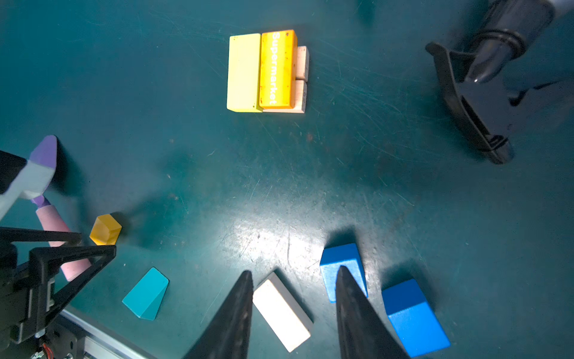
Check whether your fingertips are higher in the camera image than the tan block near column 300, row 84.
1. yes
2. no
2.
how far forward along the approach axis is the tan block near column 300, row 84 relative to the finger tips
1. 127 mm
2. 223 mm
1.
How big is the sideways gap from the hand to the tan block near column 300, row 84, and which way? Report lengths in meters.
Right: 0.012 m.
